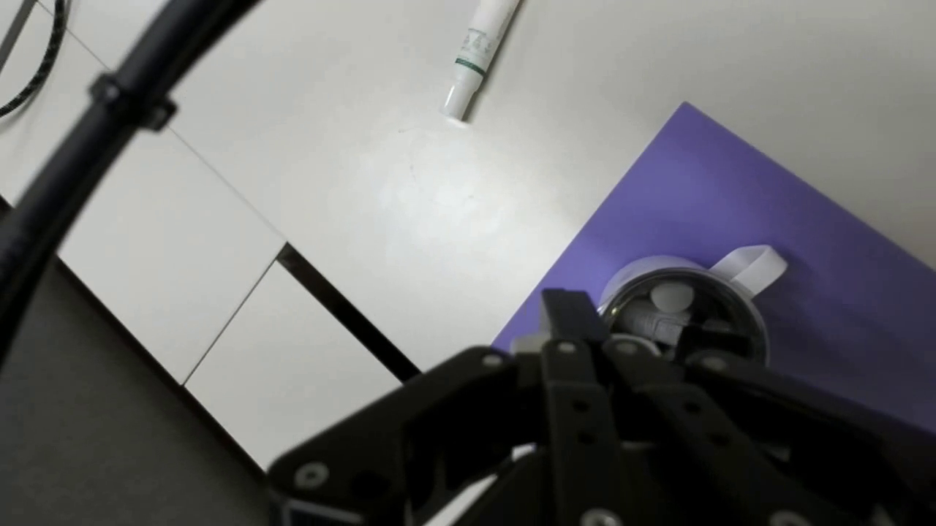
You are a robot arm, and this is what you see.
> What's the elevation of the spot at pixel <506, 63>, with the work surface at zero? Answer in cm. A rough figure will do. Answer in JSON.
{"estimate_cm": 0}
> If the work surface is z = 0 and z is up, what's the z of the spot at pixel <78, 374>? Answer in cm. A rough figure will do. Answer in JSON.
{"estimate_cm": 5}
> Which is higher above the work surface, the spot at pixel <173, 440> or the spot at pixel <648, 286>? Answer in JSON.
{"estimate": "spot at pixel <648, 286>"}
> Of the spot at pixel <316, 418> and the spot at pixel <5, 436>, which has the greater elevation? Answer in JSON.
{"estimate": "spot at pixel <5, 436>"}
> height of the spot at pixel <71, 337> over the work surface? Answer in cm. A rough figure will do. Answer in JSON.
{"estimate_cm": 3}
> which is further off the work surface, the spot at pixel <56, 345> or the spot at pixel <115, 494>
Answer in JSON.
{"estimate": "spot at pixel <115, 494>"}
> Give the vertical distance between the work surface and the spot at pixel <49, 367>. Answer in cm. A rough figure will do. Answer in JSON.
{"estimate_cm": 6}
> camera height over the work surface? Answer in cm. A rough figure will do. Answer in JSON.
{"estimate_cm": 39}
